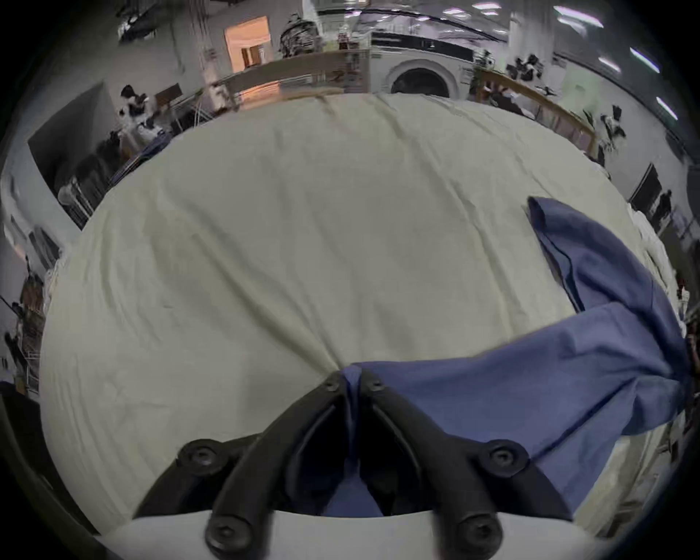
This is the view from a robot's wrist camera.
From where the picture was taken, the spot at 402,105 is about 35.1 centimeters away.
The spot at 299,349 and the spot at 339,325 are 2.8 centimeters apart.
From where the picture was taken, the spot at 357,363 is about 11.1 centimeters away.
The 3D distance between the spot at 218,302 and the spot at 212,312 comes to 0.9 centimeters.
